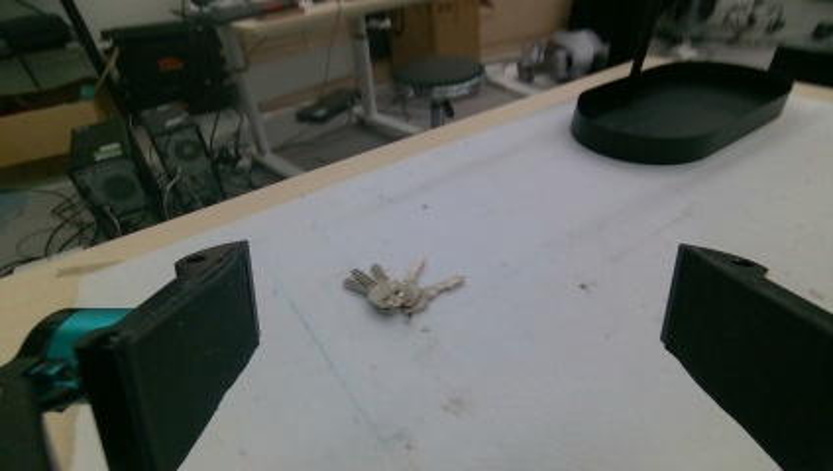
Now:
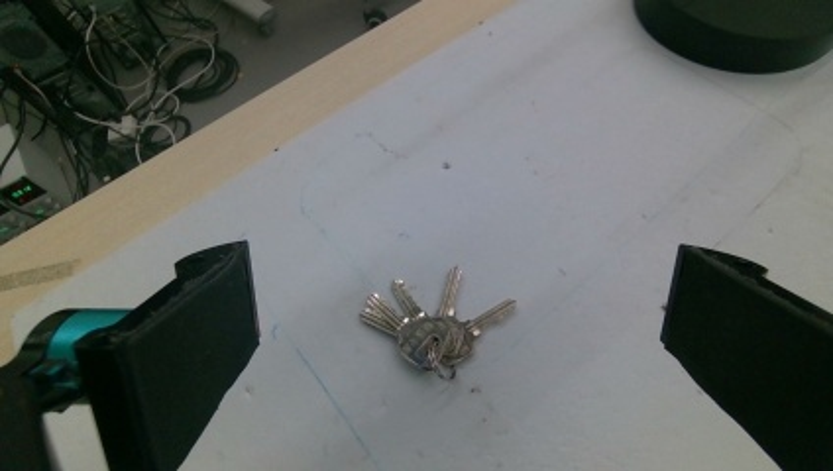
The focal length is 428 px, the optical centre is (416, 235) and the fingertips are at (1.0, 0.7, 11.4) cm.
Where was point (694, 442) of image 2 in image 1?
[603, 368]
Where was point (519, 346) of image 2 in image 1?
[465, 305]
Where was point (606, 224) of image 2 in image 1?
[540, 239]
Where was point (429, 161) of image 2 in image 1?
[412, 204]
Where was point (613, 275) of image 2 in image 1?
[543, 267]
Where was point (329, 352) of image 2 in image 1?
[314, 303]
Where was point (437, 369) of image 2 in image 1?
[396, 314]
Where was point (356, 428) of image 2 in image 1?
[325, 349]
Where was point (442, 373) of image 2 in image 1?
[400, 317]
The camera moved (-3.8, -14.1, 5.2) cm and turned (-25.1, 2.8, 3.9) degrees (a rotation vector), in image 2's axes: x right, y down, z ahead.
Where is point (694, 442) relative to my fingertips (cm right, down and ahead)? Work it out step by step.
Same point in image 1: (603, 368)
Lens distortion: small
With the camera's turn undone = (603, 368) rotated by (25.1, -2.8, -3.9) degrees = (575, 164)
Shift in y = 164 - 442 = -278 px
Pixels from centre = 164 - 235 = -71 px
Depth = (focal length * move down - pixels from centre * move ahead) / shift = (428 * (-14.1) - (-71) * 5.2) / (-278) = (-6034.8 - (-369.2)) / (-278) = -5665.6 / (-278) = 20.4 cm
Right of the camera ~ 13.4 cm
Down from the camera ~ 10.0 cm
Offset = (right, down, depth) - fingertips = (13.4, 10.0, 20.4) - (1.0, 0.7, 11.4) = (12.4, 9.3, 9.0) cm
Between the fingers? no
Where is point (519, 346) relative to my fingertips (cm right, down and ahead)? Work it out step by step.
Same point in image 1: (465, 305)
Lens distortion: small
With the camera's turn undone = (465, 305) rotated by (25.1, -2.8, -3.9) degrees = (443, 111)
Shift in y = 111 - 346 = -235 px
Pixels from centre = 111 - 235 = -124 px
Depth = (focal length * move down - pixels from centre * move ahead) / shift = (428 * (-14.1) - (-124) * 5.2) / (-235) = (-6034.8 - (-644.8)) / (-235) = -5390 / (-235) = 22.9 cm
Right of the camera = (x - centre x) * depth / focal length = (519 - 416) * 22.9 / 428 = 5.5 cm
Down from the camera = (y - centre y) * depth / focal length = (346 - 235) * 22.9 / 428 = 5.9 cm
Offset = (right, down, depth) - fingertips = (5.5, 5.9, 22.9) - (1.0, 0.7, 11.4) = (4.5, 5.2, 11.5) cm
Between the fingers? no
